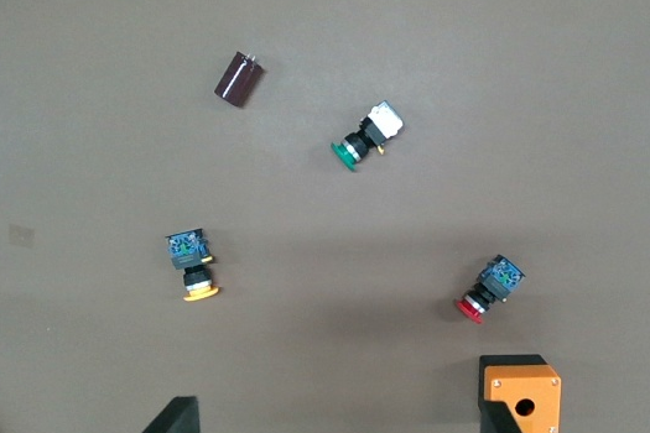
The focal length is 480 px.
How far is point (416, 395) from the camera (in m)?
0.589
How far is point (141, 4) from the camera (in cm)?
51.5
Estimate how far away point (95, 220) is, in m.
0.555
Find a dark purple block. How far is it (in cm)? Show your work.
Pixel: (239, 79)
Edges: (226, 101), (252, 57)
Apparent size = sqrt((252 - 226)^2 + (101 - 57)^2) = 51 px
True size ≈ 5.3 cm
Distance from the camera = focal length * true size / apparent size = 480 * 5.3 / 51 = 49.9 cm
